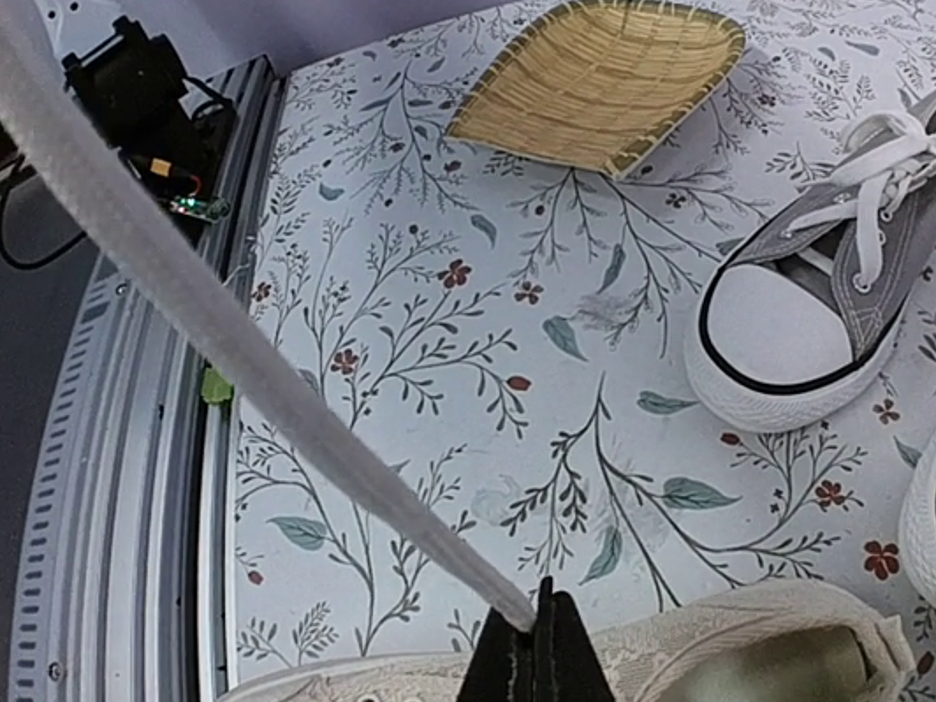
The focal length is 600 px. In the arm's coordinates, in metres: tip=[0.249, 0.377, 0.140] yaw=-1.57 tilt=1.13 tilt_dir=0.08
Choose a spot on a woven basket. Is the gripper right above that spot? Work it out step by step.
Woven basket: pixel (592, 85)
Where the gripper would land: (593, 671)
Gap right in the picture ≈ 0.028 m
Gap up in the picture ≈ 0.368 m
Picture right, in the arm's axes = (cos(yaw), sin(yaw)) = (cos(-1.57), sin(-1.57)) = (0.001, -1.000)
Picture up, in the arm's axes = (-sin(yaw), cos(yaw)) = (1.000, 0.001)
Move = gap right × picture right + gap up × picture up = 0.028 × (0.001, -1.000) + 0.368 × (1.000, 0.001) = (0.368, -0.028) m
Goal = tip + move = (0.249, 0.377) + (0.368, -0.028) = (0.617, 0.349) m
Distance to move = √(0.368² + (-0.028)²) = 0.369 m
Lined up (within 0.02 m)? 0.369 ≥ 0.02, so no
